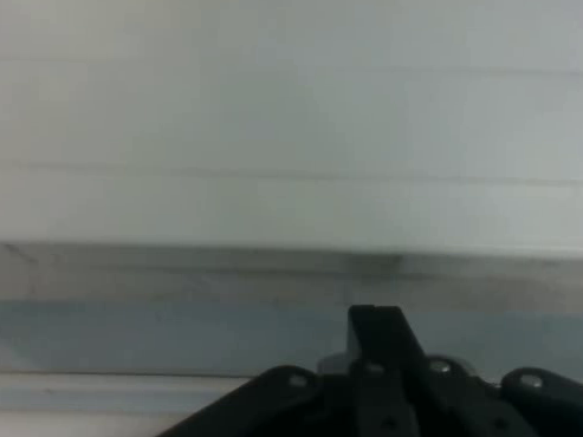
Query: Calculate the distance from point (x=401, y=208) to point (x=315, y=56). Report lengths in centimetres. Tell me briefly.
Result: The distance from point (x=401, y=208) to point (x=315, y=56) is 4.7 centimetres.
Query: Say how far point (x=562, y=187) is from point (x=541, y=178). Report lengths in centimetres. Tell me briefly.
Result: The vector from point (x=562, y=187) to point (x=541, y=178) has a length of 0.6 centimetres.
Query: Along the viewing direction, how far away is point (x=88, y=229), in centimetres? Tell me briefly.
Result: The range from the camera to point (x=88, y=229) is 16.9 centimetres.
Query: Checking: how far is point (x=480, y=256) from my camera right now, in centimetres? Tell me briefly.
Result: The estimated depth of point (x=480, y=256) from the camera is 18.0 centimetres.
